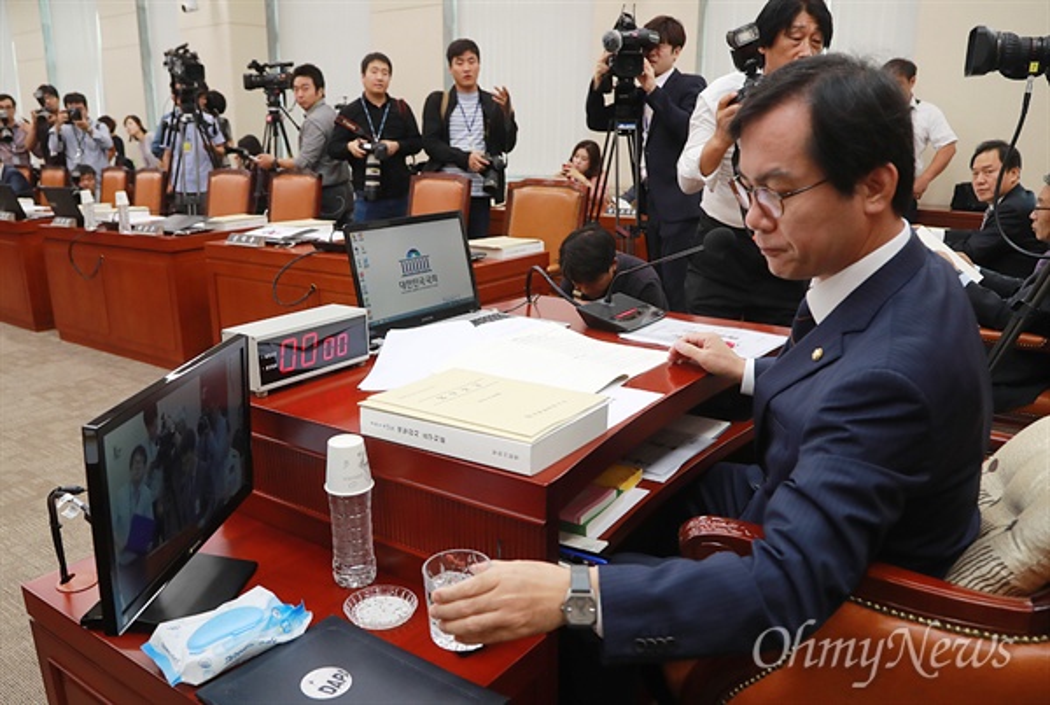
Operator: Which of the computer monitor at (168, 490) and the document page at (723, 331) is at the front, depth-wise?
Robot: the computer monitor
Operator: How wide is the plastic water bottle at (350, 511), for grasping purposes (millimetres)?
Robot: 55 millimetres
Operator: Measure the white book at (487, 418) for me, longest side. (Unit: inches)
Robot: 13.5 inches
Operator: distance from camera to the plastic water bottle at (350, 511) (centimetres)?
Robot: 149.6 centimetres
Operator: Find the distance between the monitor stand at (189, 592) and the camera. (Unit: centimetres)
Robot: 147.2 centimetres
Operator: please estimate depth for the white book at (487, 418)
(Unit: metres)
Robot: 1.440 metres
